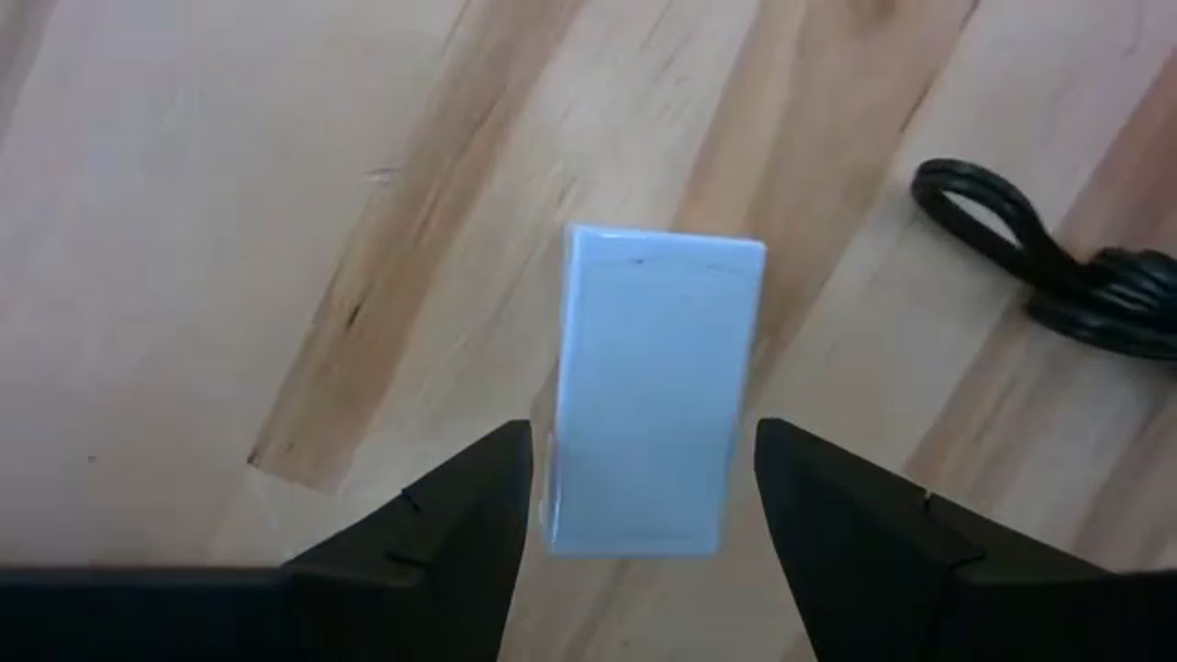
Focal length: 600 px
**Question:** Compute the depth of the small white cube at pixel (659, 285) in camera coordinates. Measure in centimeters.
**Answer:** It's about 10 cm away.

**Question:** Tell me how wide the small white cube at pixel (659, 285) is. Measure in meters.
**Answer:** I'd put it at 0.03 m.

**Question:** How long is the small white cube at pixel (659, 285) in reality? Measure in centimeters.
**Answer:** close to 6 cm

